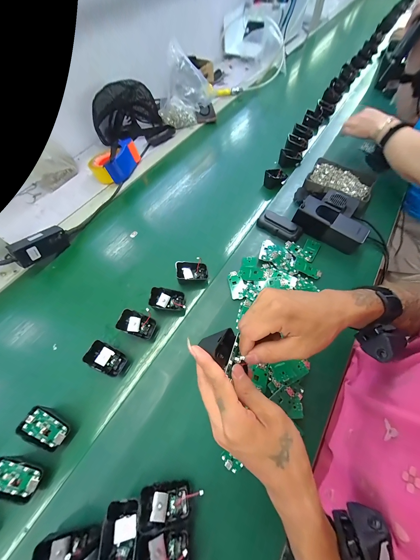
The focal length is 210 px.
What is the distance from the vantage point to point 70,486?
1.036 feet

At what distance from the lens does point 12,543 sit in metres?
0.295

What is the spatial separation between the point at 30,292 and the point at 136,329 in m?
0.418

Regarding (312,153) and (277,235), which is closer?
(277,235)

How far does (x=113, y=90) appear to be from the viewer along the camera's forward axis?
71.4cm

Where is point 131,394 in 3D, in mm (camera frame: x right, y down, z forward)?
(-133, 195, 362)

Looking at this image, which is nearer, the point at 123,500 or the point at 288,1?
the point at 123,500

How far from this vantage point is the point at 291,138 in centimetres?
67.5

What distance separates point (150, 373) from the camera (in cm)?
37.8

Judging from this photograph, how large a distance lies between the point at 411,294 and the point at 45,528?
0.597 meters

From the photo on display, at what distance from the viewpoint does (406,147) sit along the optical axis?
0.488 meters

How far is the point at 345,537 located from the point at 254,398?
0.155 metres

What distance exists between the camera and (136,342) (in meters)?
0.423

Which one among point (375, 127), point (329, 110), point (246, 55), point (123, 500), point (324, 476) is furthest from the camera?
point (246, 55)

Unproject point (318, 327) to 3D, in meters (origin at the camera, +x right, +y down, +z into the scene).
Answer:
(0.110, 0.048, 0.214)

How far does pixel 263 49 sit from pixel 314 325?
53.64 inches

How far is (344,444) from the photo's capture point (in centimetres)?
31.0

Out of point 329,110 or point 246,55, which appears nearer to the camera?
point 329,110

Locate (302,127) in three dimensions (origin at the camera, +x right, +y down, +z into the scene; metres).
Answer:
(0.313, -0.515, 0.716)

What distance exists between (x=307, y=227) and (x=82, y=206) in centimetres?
62.4

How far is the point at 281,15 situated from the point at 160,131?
921mm

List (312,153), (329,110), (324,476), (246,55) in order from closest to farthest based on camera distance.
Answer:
(324,476) < (312,153) < (329,110) < (246,55)

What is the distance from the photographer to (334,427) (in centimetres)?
35.8
